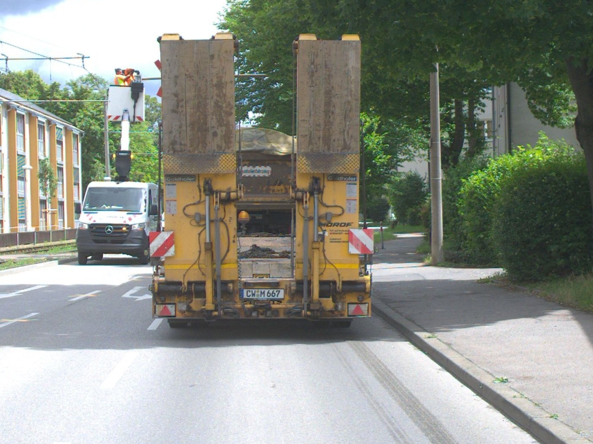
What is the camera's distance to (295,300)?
54.4 ft

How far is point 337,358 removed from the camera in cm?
1550

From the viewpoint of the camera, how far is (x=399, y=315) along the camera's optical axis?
66.5 feet

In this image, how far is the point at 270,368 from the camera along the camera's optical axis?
14317 millimetres

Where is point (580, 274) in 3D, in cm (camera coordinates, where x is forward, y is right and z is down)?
(2359, 453, 84)

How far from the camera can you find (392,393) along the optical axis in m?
12.6

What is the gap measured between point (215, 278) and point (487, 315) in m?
4.53

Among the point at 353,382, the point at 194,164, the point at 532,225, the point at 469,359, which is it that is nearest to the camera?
the point at 353,382

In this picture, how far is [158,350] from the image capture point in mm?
16211

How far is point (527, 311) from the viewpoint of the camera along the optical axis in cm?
1963

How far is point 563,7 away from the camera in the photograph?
69.2 feet

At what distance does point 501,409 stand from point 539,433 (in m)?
1.42

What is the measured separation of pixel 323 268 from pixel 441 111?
80.2 feet

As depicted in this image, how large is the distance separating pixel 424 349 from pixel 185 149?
3.45 meters

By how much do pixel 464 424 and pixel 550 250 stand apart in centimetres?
1351

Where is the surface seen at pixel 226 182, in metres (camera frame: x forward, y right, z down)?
(16.36, -0.78, -0.44)

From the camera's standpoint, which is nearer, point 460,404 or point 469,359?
point 460,404

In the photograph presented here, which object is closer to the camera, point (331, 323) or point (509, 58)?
point (331, 323)

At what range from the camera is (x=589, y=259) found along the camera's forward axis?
23.4 meters

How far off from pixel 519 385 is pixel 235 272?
510 cm

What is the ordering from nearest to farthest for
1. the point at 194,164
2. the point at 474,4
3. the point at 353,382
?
1. the point at 353,382
2. the point at 194,164
3. the point at 474,4

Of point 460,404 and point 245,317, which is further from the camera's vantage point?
point 245,317

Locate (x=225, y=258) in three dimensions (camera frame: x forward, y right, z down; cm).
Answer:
(1636, -79, 41)
